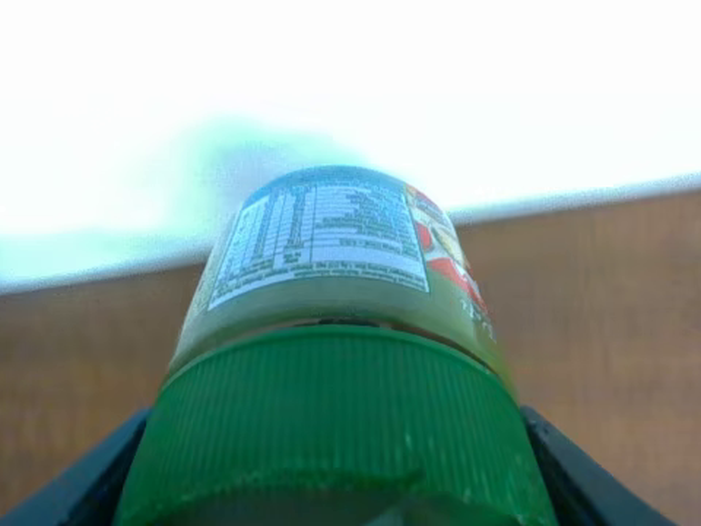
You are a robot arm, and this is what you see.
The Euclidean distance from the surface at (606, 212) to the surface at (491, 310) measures 8.5 cm.
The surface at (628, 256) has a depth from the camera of 26.0 cm.
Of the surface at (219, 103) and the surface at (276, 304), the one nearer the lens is the surface at (276, 304).
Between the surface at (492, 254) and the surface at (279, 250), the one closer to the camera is the surface at (279, 250).
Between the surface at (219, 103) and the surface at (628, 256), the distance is 22.6 cm.
